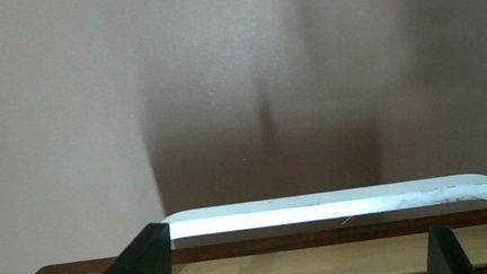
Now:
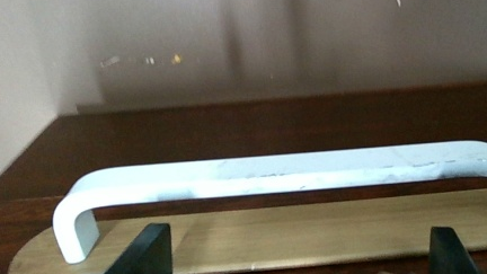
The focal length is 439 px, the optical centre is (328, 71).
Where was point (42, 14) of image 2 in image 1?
hidden
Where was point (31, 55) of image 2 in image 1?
out of view
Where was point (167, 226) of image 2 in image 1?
on the gripper
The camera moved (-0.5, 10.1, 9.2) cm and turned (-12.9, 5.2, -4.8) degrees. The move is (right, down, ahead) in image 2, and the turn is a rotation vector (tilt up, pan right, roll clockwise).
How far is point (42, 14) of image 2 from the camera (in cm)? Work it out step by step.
In image 1: hidden, so can't triangulate
Depth by eye ~ 27.5 cm
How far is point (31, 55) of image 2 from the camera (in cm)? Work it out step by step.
In image 1: out of view, so can't triangulate
Depth by eye ~ 28.6 cm
